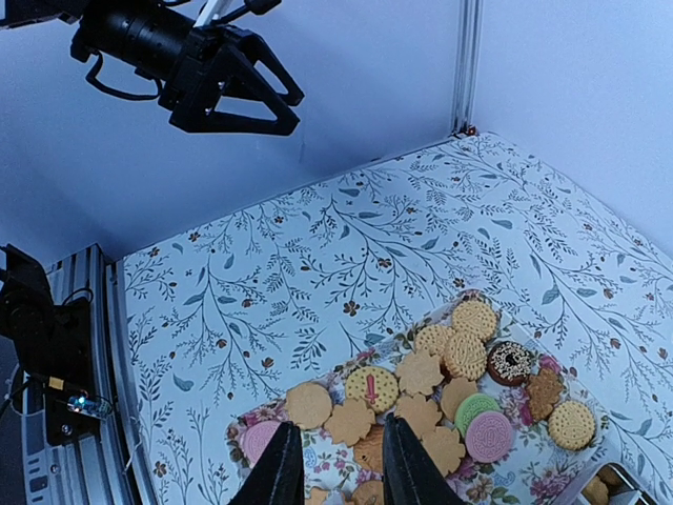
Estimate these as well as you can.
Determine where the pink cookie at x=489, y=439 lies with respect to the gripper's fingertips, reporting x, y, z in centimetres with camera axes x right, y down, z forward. (12.1, 10.0, 15.2)
